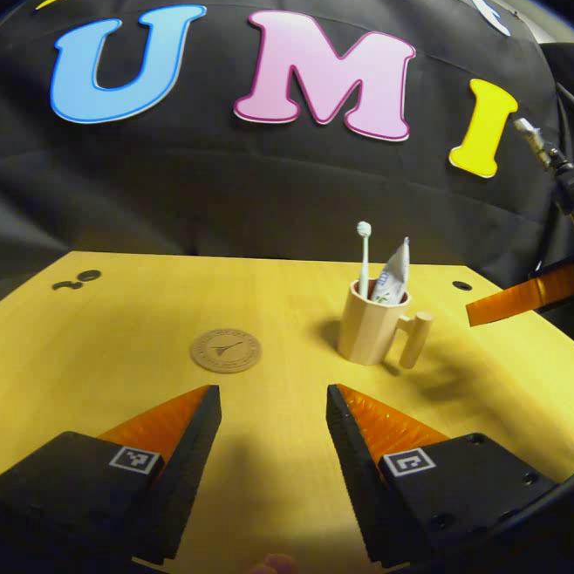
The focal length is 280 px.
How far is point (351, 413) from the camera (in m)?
0.113
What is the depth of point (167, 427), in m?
0.097
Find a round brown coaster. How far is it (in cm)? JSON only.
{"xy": [227, 351], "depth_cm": 32.6}
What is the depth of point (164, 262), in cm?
56.2
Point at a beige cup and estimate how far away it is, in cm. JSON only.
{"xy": [369, 330], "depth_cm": 29.0}
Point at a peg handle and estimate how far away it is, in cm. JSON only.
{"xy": [416, 340], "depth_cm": 26.5}
